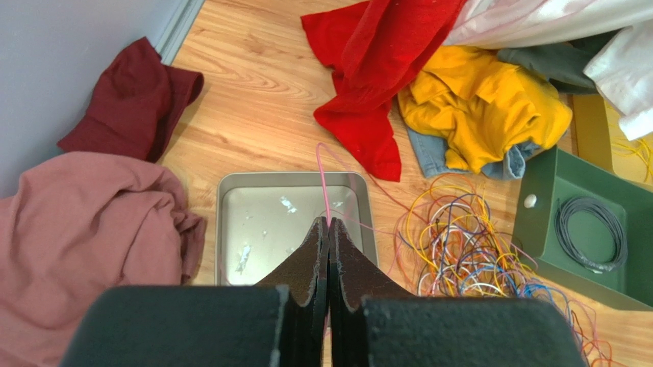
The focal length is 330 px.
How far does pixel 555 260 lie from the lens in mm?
499

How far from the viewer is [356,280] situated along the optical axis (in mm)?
81

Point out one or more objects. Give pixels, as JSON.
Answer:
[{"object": "single pink wire", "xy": [322, 176]}]

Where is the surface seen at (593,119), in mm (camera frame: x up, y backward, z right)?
(117, -564, 451)

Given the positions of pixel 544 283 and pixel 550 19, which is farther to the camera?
pixel 544 283

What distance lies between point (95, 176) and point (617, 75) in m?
0.583

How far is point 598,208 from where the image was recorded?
1.764ft

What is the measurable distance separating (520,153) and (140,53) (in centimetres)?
54.9

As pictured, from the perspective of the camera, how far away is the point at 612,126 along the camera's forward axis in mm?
617

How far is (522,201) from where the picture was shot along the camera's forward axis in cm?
51.2

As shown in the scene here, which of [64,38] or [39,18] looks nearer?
[39,18]

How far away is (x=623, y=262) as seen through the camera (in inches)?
20.02

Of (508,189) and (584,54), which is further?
(508,189)

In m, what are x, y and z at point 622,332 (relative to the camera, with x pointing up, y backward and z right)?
(-0.214, -0.482, 0.428)

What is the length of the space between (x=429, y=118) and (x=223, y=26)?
1.174 feet

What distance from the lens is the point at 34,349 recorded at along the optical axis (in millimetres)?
319

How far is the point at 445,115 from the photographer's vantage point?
49.0 centimetres

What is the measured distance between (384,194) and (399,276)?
0.384 feet
